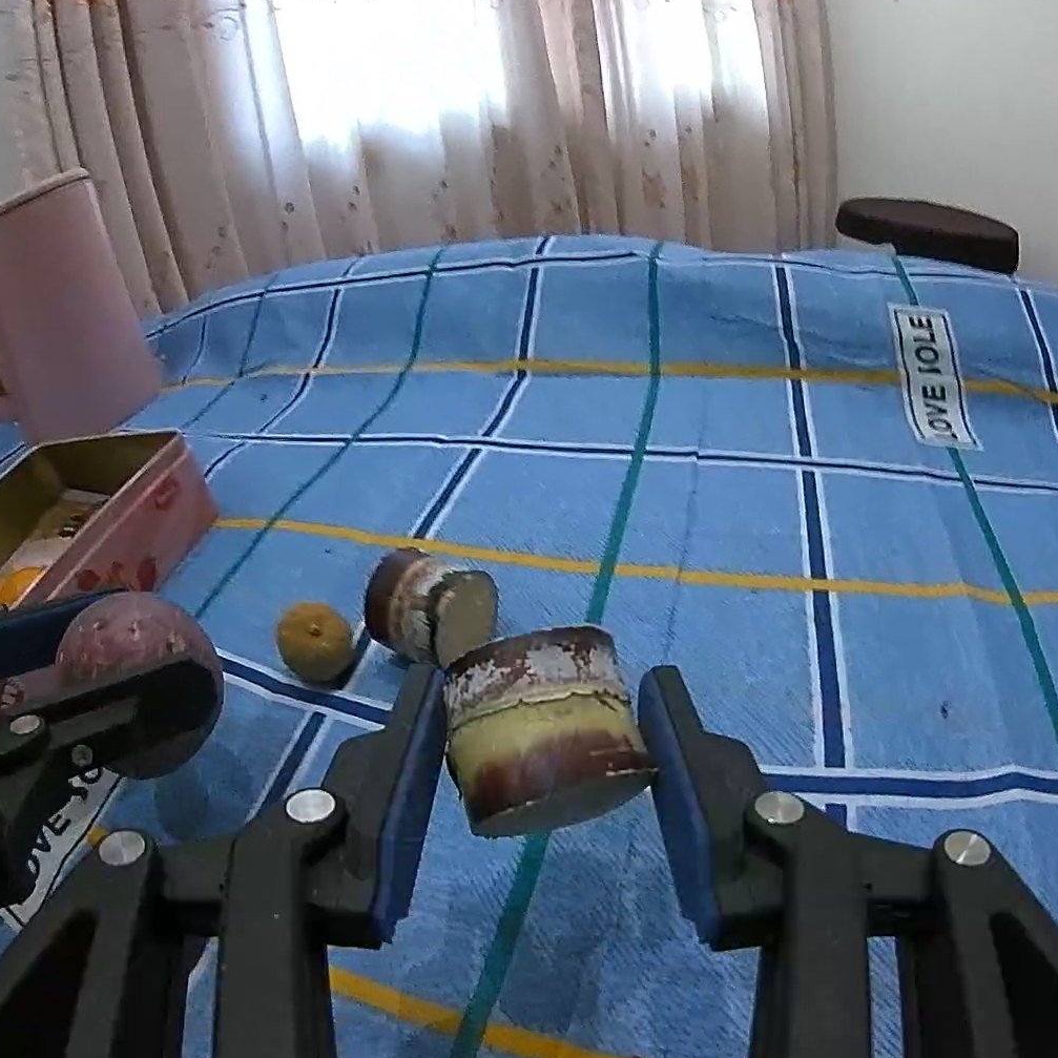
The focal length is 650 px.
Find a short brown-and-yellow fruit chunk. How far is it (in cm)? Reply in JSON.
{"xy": [547, 739], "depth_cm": 9.4}
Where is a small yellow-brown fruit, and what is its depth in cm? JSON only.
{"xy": [314, 642], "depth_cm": 19.3}
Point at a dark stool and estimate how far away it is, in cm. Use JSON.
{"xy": [926, 235], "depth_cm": 148.7}
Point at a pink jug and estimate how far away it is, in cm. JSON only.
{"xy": [26, 297], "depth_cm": 35.8}
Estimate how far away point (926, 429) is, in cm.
27.7
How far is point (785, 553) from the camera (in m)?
0.221
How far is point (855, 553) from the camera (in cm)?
21.5
